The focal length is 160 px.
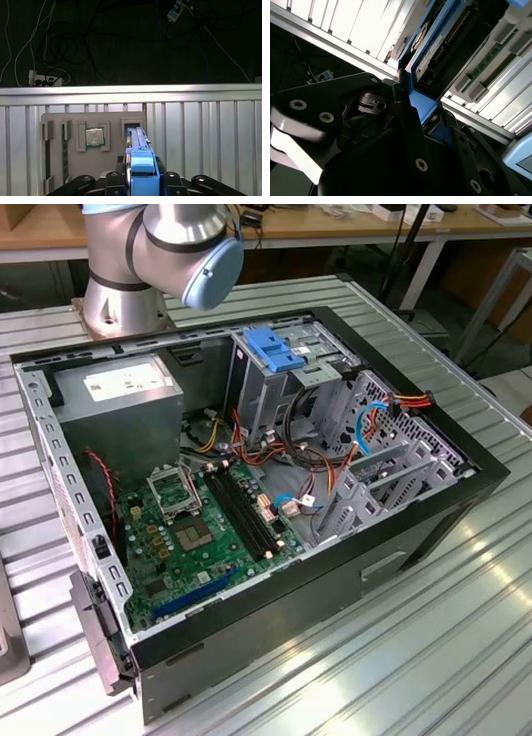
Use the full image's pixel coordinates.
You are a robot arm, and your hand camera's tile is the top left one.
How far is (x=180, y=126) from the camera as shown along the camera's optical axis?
342 millimetres

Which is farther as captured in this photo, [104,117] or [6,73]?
[6,73]

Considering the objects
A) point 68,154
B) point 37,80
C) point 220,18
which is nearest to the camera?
point 68,154

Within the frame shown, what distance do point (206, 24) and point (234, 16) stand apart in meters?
0.22

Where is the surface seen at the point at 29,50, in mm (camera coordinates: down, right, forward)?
(-351, -722, 1138)

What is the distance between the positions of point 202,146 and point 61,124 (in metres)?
0.29

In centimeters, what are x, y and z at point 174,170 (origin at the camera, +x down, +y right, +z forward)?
(15.0, 9.2, 34.1)

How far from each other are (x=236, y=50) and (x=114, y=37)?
911 millimetres

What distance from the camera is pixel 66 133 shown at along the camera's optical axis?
300 millimetres

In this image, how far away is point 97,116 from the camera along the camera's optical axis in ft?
1.06

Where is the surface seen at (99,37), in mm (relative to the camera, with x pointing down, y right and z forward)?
(-445, -225, 1147)

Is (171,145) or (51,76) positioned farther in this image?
(51,76)

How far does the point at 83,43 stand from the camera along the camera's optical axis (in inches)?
45.04

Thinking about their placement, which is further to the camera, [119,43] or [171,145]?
[119,43]

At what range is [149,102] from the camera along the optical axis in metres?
0.34

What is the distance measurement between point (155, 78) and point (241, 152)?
863 mm

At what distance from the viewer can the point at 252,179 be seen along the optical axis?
349 mm

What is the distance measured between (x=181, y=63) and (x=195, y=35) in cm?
23.2

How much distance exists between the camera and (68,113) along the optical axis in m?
0.32

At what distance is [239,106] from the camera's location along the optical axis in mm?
348

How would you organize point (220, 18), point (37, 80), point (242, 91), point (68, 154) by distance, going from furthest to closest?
1. point (220, 18)
2. point (37, 80)
3. point (242, 91)
4. point (68, 154)

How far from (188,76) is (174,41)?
0.27 m

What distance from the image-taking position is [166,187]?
0.318ft
